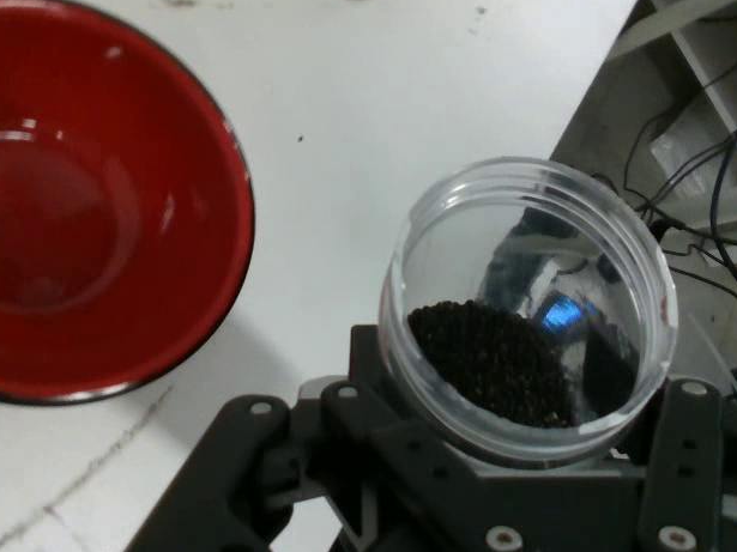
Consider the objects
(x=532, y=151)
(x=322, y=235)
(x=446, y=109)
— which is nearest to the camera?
(x=322, y=235)

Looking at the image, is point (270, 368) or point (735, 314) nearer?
point (270, 368)

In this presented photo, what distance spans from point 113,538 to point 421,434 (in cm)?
24.8

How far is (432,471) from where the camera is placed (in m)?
0.109

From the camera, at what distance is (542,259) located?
0.198 metres

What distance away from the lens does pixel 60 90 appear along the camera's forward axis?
0.301 metres

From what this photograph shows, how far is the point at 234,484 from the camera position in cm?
11.5

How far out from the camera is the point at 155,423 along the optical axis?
13.11 inches

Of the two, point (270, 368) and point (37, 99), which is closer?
point (37, 99)

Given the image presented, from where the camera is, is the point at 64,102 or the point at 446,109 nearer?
the point at 64,102

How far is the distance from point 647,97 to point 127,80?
4.687 feet

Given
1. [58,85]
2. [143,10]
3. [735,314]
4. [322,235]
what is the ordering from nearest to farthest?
[58,85], [143,10], [322,235], [735,314]

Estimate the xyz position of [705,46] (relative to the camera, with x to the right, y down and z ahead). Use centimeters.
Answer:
(58.2, -39.9, 126.5)

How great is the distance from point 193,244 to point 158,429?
3.46 inches

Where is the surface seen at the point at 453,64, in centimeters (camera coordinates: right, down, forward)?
(5.6, -13.9, 47.5)

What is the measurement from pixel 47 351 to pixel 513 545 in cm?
24.0

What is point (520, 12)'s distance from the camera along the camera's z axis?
1.708ft

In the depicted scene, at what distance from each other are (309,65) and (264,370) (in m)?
0.173

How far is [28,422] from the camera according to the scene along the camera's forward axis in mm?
304

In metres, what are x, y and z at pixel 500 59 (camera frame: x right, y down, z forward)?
(0.091, -0.150, 0.502)

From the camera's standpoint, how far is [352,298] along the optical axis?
405 millimetres

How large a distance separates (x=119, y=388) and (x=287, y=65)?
212 millimetres

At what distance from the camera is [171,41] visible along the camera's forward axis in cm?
36.4
